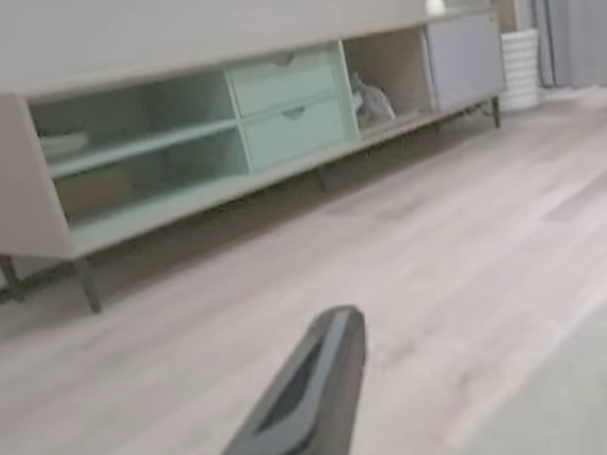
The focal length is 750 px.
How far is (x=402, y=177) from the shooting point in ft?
8.76

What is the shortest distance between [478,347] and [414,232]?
2.465 feet

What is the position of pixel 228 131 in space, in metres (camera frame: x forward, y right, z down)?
(2.217, -0.191, -0.264)

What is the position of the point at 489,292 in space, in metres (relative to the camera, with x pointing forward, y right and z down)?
(1.496, 0.377, 0.134)

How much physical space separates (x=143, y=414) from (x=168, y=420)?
6.5cm

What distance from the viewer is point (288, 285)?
181.1cm

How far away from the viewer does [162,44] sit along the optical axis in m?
2.46

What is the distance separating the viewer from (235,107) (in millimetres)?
2167

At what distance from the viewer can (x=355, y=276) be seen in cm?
177.1

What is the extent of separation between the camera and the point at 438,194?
2.33 meters

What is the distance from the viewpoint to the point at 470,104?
2.98 metres

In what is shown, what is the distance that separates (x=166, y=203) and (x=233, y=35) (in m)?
0.79

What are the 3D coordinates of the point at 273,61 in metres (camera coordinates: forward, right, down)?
(2.245, -0.073, -0.470)

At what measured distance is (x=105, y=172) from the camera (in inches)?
89.34

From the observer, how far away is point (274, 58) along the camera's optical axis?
7.397ft
